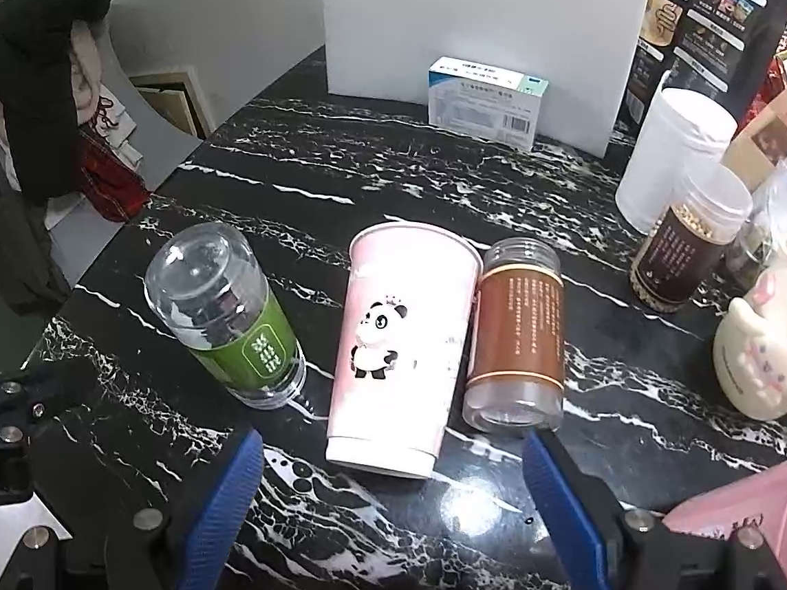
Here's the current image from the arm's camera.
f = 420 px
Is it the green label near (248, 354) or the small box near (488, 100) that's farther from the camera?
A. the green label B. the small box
B.
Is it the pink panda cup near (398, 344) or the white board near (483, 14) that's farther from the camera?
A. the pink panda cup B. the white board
B.
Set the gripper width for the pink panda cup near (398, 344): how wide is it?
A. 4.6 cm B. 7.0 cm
B.
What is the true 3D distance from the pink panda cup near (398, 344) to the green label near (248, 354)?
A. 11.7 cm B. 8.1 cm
B.
